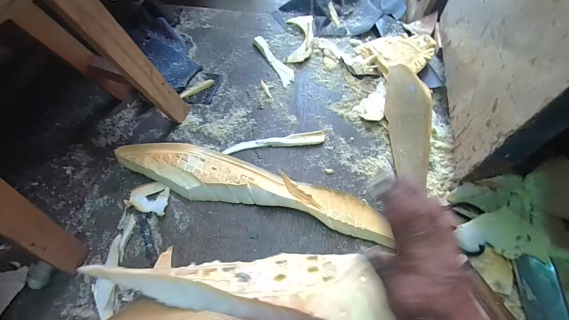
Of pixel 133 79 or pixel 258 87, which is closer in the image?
pixel 133 79

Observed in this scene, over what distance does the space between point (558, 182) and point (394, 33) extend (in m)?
0.56

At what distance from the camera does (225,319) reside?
27.5 cm

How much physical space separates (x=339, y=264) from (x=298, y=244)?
0.26 m

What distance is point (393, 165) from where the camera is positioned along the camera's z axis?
639 millimetres

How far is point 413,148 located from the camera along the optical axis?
64.1cm

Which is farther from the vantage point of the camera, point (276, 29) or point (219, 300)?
point (276, 29)

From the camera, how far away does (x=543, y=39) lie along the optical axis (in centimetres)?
38.9

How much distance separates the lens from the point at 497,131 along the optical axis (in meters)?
0.46

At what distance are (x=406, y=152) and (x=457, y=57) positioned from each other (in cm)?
27.8

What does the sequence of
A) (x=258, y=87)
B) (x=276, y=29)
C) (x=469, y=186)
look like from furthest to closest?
(x=276, y=29) > (x=258, y=87) > (x=469, y=186)

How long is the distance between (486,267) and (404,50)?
0.58 meters

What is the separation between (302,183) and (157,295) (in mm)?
379

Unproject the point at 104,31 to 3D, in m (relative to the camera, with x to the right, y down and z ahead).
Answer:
(-0.301, -0.215, 0.442)

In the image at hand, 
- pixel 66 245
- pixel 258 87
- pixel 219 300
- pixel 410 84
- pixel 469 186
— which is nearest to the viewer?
pixel 219 300

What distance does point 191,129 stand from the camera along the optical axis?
0.71 metres

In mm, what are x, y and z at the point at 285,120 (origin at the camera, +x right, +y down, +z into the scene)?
(4, -108, 717)

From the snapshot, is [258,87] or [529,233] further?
[258,87]

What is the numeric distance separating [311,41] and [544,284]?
79.9cm

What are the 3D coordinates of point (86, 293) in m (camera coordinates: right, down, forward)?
(-0.390, 0.263, 0.519)

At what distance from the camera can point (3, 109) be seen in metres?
0.71

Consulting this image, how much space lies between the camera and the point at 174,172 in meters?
0.62

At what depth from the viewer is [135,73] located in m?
0.53
